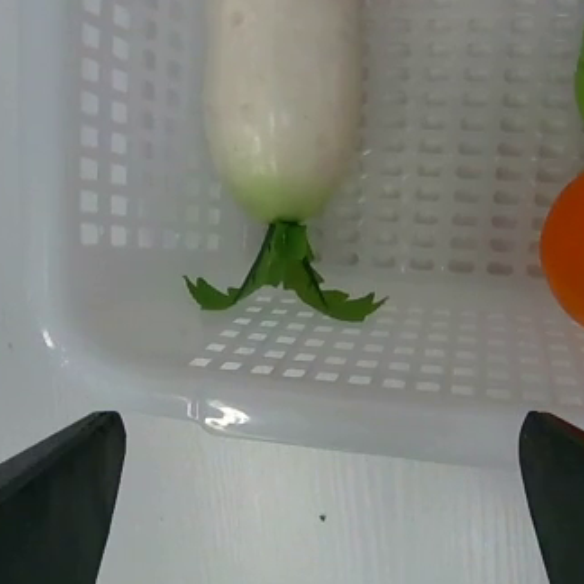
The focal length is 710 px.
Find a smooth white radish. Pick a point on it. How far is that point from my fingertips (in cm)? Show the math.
Where the fingertips would meet: at (317, 431), depth ≈ 14.9 cm
Smooth white radish: at (285, 8), depth ≈ 23.6 cm
Ahead = object depth − fingertip depth = 23.6 − 14.9 = 8.7 cm
Right of the fingertips ≈ -1.2 cm
Down from the fingertips ≈ -13.1 cm
Distance = √(ahead² + right² + down²) = √(8.7² + (-1.2)² + (-13.1)²) = 15.8 cm
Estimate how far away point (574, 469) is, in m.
0.119
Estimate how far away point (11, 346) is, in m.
0.338
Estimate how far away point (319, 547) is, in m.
0.316
